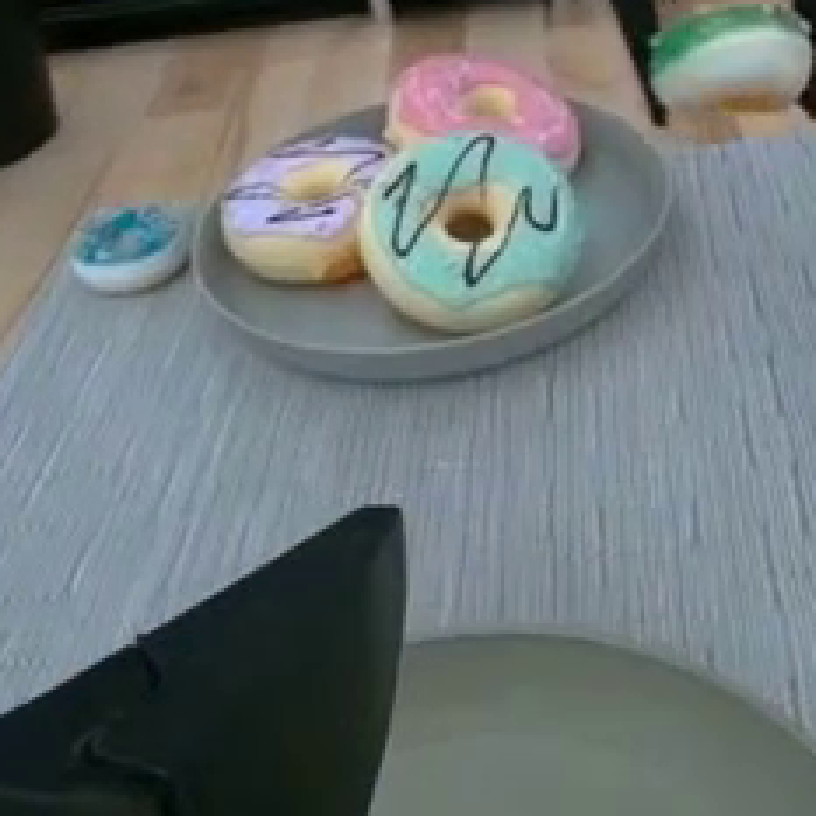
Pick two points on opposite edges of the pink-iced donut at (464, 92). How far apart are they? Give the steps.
True size: about 7.7 cm
Edge pixels: (394, 97), (574, 120)
Size in the image = sqrt((574 - 394)^2 + (120 - 97)^2) = 181 px
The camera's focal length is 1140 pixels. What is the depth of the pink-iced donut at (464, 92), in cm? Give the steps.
Distance from the camera = focal length * true size / size in the image = 1140 * 7.7 / 181 = 48.5 cm
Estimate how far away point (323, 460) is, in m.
0.384
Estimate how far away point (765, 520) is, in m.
0.344
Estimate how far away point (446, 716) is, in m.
0.291
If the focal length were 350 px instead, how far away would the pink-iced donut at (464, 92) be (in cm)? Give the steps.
Distance from the camera = focal length * true size / size in the image = 350 * 7.7 / 181 = 14.9 cm
